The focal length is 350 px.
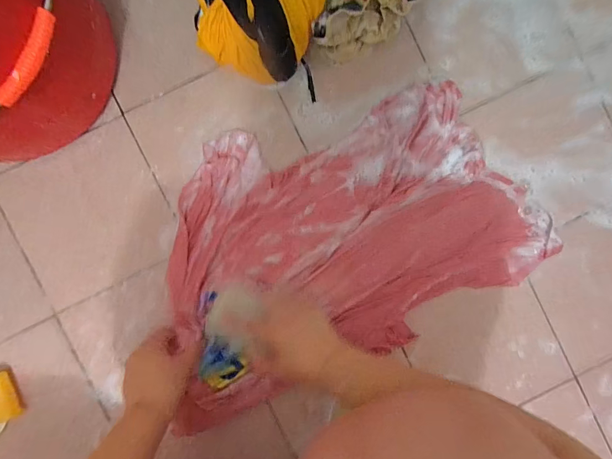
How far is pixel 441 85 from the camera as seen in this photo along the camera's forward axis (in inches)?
18.44

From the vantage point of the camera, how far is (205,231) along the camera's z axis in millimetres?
472

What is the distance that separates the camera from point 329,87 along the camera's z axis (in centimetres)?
47.5

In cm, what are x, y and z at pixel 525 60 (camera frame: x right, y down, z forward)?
(29.9, -23.1, 47.5)

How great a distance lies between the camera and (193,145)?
47.1cm

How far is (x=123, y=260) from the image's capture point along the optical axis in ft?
1.55

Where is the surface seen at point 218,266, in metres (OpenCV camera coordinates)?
(-0.119, 0.050, 0.472)

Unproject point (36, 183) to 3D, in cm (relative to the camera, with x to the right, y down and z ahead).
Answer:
(-36.5, -6.3, 47.1)

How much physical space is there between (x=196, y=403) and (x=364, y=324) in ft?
0.79

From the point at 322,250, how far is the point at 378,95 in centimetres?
22.6

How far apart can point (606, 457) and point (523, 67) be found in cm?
54.9

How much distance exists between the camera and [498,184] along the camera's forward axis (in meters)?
0.48

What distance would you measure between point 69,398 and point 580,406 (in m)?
0.70

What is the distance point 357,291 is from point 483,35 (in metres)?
0.39

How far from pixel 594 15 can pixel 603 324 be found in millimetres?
430

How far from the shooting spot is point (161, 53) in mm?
473

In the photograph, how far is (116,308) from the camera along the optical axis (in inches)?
18.57

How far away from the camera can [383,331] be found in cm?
46.9
